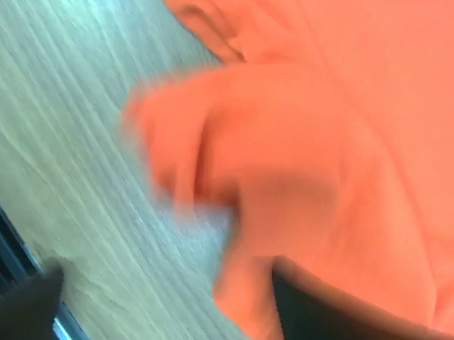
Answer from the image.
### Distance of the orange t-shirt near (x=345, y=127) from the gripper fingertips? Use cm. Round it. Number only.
13

